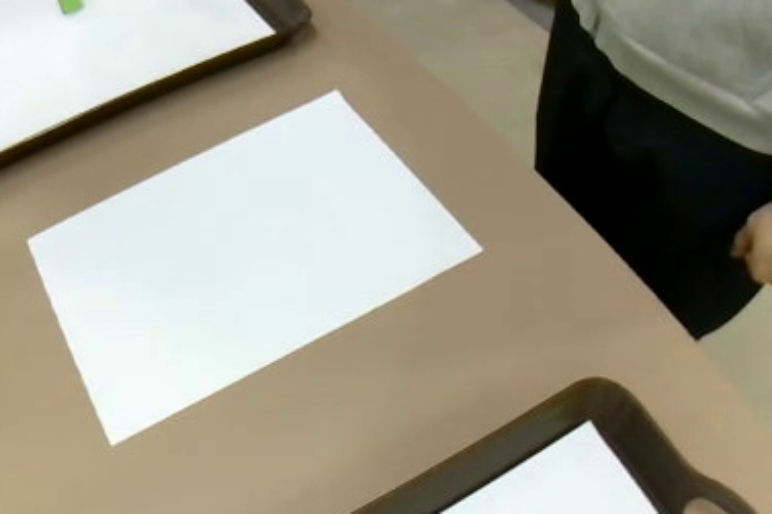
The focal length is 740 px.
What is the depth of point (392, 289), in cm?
51.2
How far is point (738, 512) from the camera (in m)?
0.364
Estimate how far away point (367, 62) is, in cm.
64.5
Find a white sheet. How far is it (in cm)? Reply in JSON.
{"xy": [265, 242], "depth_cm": 54.7}
